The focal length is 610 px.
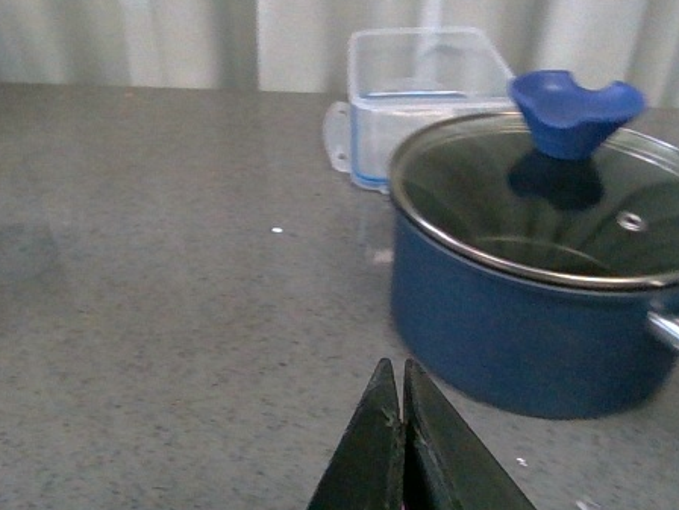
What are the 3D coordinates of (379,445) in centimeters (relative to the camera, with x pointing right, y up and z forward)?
(0.5, -2.4, 7.8)

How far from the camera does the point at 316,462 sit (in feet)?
0.884

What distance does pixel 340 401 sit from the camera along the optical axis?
0.299 m

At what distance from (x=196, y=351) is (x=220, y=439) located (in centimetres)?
6.3

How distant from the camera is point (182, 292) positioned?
372 mm

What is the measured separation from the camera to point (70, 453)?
0.895ft

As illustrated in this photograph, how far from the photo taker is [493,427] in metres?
0.287

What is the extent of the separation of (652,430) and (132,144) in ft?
1.540

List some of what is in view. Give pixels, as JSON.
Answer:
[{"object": "dark navy pot", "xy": [561, 264]}]

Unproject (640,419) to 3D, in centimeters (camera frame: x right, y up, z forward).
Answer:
(14.5, -7.9, 29.2)

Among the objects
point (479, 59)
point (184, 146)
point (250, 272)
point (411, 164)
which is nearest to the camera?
point (411, 164)

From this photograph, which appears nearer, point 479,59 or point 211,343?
point 211,343

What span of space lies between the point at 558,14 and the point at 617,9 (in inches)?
2.14

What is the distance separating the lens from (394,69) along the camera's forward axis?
644 millimetres

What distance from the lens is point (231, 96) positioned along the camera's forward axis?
655 mm

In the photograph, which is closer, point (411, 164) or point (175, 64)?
point (411, 164)

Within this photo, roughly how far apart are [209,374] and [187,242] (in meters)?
0.132

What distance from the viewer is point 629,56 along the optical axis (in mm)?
614
